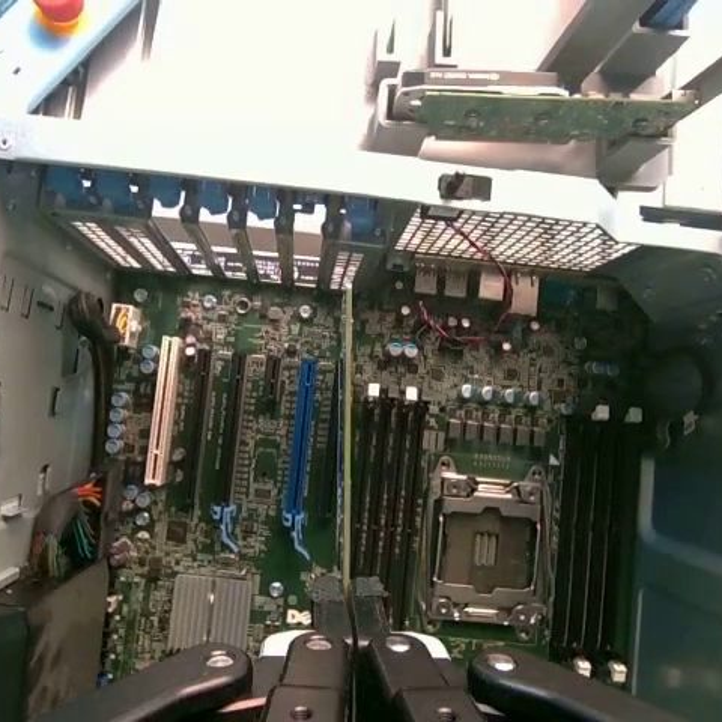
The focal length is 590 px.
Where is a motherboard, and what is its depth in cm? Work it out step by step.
Position in the image: (230, 414)
Edges: (120, 476), (580, 471)
Span in pixels = sqrt((580 - 120)^2 + (476 - 471)^2) = 460 px
True span ≈ 27.5 cm
Depth = focal length * true span / span in pixels = 590 * 27.5 / 460 = 35.3 cm
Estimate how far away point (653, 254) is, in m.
0.28
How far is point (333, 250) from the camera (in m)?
0.27
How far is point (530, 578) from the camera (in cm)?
35.1
